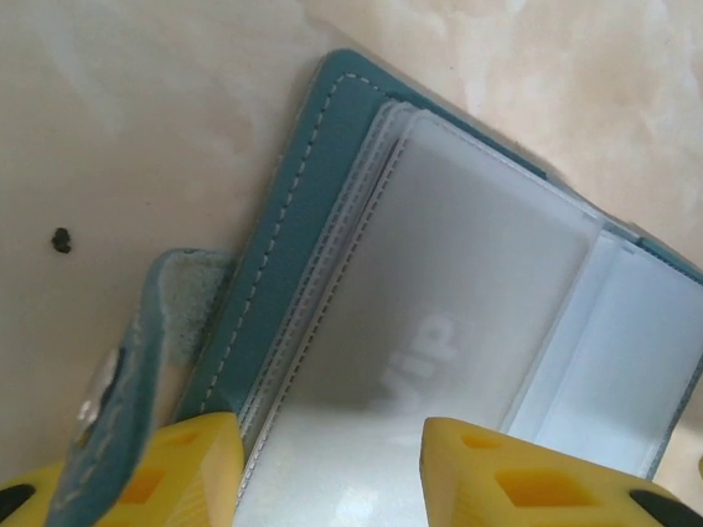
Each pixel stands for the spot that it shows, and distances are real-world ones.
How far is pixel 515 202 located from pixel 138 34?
0.083 metres

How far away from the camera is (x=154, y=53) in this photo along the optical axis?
75 millimetres

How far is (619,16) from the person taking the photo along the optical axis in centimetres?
11.7

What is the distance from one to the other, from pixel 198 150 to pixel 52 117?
2.2cm

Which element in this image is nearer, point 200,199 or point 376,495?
point 200,199

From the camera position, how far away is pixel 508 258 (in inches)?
4.50

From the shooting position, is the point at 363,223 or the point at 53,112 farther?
the point at 363,223

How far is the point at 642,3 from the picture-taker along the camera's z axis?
0.393ft

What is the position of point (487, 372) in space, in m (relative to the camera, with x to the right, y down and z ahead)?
(0.032, 0.026, 0.117)

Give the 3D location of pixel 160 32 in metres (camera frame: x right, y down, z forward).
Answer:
(-0.030, -0.036, 0.075)

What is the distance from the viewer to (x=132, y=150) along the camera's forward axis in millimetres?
77

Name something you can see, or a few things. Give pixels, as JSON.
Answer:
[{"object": "clear sleeves", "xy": [471, 282]}]

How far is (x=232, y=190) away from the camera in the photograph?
86 millimetres

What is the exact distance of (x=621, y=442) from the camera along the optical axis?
15.3 centimetres

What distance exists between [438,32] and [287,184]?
4.3 centimetres

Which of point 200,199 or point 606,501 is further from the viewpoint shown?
point 200,199

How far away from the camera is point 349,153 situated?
9.2 cm
